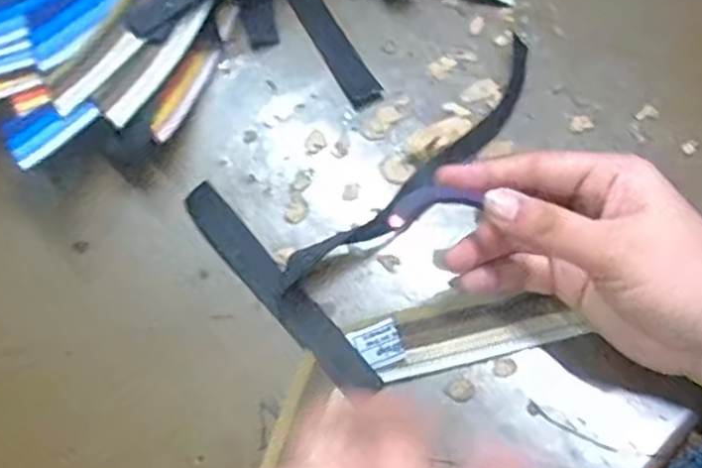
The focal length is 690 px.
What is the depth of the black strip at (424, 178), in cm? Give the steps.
Opposite edges: (288, 286), (528, 48)
True size ≈ 17.0 cm
Size in pixels = √((528 - 288)² + (286 - 48)²) = 338 px
Distance from the camera = focal length × true size / size in pixels = 690 × 17.0 / 338 = 34.7 cm
